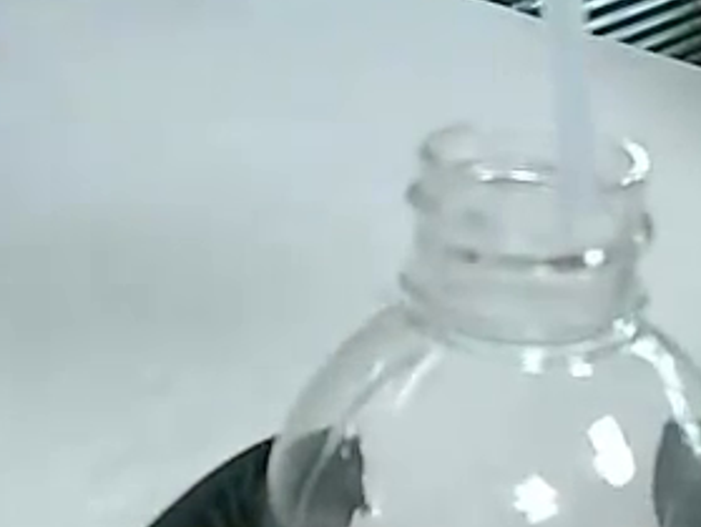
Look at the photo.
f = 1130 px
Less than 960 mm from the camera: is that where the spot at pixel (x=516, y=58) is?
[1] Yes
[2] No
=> 1
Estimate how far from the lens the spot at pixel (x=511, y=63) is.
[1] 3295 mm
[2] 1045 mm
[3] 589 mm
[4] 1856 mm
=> 3
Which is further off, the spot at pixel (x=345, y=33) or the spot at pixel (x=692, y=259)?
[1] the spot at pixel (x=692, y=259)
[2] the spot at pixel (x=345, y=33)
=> 2
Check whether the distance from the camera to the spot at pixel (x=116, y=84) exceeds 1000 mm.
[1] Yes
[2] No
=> 2
